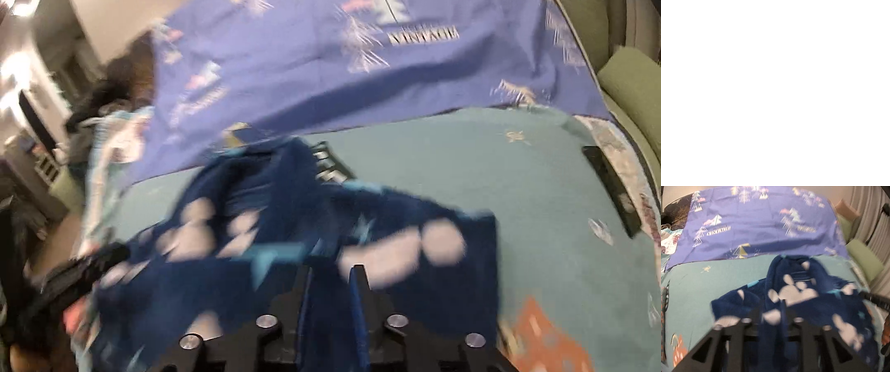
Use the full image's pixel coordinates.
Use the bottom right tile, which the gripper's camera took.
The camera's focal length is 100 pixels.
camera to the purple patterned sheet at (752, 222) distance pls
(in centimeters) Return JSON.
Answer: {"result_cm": 49.9}
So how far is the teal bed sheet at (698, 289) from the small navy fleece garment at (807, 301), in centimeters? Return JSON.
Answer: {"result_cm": 27.3}
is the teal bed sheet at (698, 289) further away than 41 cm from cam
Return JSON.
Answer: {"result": false}
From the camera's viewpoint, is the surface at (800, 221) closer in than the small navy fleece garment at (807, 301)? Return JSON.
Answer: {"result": false}
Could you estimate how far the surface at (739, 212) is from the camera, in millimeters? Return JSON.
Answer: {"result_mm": 523}
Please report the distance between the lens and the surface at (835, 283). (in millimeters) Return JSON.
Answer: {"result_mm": 231}
